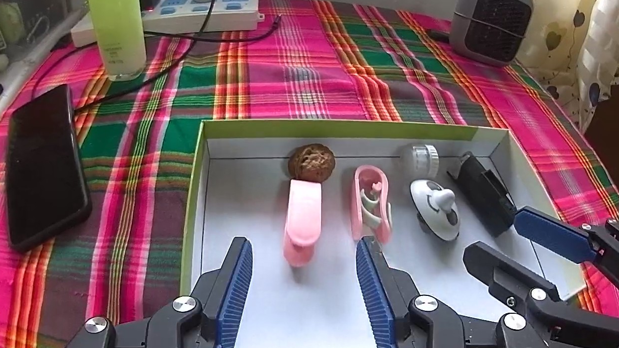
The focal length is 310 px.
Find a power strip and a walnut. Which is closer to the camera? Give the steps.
Power strip: pixel (200, 10), depth ≈ 31.4 cm
Walnut: pixel (311, 163), depth ≈ 18.1 cm
Depths: 18.1 < 31.4
Answer: walnut
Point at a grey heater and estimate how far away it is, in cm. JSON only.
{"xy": [490, 16], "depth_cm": 31.4}
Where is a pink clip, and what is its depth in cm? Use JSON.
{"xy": [301, 217], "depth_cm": 15.5}
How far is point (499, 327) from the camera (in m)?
0.06
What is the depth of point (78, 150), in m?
0.19
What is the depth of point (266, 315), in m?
0.14
